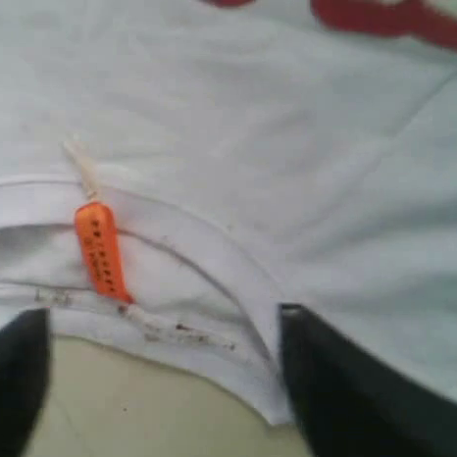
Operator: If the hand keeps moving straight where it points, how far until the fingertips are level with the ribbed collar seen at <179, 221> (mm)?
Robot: 89 mm
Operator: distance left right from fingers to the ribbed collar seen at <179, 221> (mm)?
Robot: right by 8 mm
